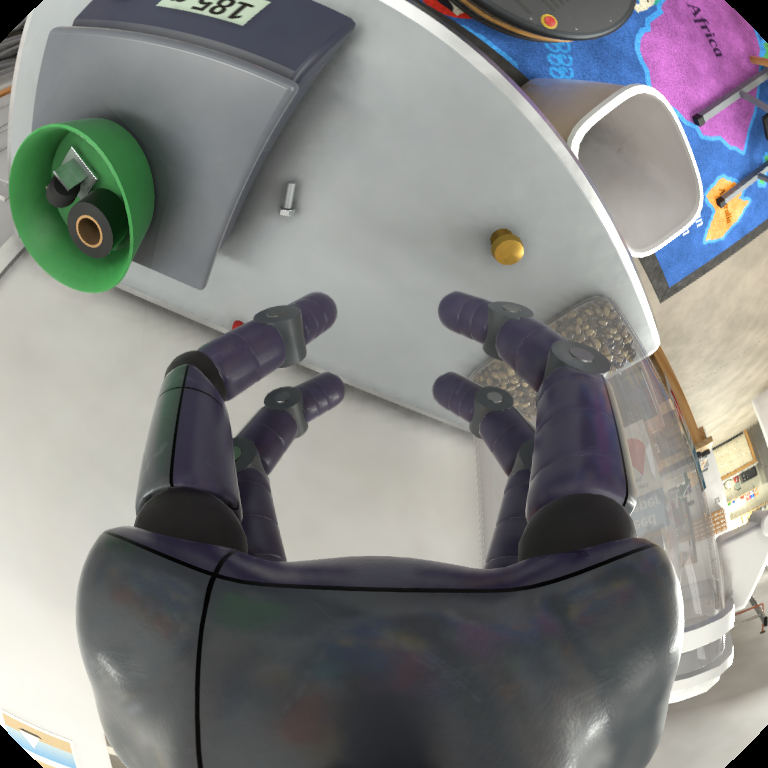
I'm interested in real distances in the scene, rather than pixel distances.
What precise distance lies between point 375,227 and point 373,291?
0.077m

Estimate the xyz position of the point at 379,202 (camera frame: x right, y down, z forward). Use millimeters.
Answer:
(-4, -155, 233)

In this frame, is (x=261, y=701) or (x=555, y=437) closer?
(x=261, y=701)

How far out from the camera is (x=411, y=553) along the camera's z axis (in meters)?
0.404

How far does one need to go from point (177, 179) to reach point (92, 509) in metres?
0.303

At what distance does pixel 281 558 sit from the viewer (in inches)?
3.27

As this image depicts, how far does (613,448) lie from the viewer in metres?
0.049

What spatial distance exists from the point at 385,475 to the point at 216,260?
1.185 feet

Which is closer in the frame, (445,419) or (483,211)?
(483,211)

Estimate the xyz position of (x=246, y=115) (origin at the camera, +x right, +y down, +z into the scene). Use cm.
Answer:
(-7.8, -15.2, 11.6)

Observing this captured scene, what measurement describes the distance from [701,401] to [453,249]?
4453 millimetres

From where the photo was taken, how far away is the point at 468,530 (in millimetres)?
495

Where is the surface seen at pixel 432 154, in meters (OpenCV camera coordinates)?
(0.038, -0.180, 0.194)

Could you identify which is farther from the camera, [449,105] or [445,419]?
[445,419]

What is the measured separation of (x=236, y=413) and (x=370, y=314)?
20.0 cm

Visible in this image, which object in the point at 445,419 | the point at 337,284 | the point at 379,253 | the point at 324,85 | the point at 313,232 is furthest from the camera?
the point at 445,419

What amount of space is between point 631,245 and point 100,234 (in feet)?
3.218

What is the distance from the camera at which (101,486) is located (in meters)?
0.206

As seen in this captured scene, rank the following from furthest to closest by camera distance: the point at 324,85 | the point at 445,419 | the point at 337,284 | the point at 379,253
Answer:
the point at 445,419 → the point at 337,284 → the point at 379,253 → the point at 324,85

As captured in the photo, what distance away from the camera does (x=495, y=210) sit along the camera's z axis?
232mm

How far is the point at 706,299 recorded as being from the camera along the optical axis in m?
1.237

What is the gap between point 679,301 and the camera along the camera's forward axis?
1.309 metres

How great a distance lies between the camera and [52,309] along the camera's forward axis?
0.217 meters
